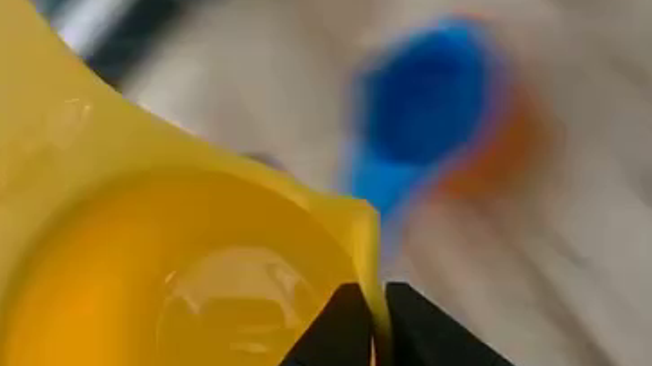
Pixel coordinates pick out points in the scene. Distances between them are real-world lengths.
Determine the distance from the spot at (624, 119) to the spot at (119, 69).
46.8 centimeters.
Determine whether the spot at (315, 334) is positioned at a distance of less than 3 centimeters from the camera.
No.
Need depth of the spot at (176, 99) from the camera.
51.4 centimeters.
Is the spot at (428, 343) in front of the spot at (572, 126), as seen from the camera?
Yes.
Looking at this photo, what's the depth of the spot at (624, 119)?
28.4 centimeters.
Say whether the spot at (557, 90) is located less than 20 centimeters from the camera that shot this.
No.
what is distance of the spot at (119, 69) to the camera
58.3 centimeters.
